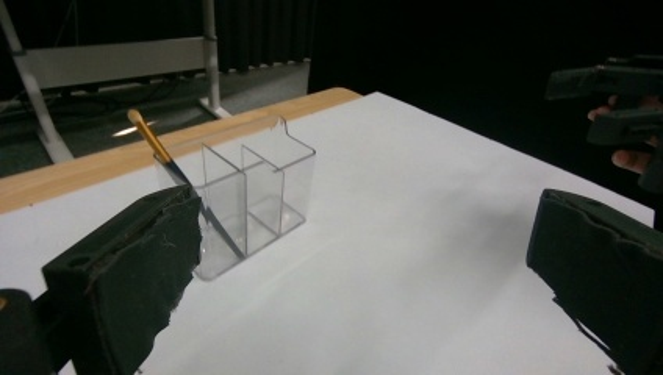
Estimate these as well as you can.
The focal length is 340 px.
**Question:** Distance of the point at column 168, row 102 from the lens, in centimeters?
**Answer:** 191.3 cm

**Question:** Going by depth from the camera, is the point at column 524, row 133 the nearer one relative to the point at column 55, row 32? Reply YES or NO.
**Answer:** YES

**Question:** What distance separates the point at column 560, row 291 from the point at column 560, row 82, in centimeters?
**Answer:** 29.6 cm

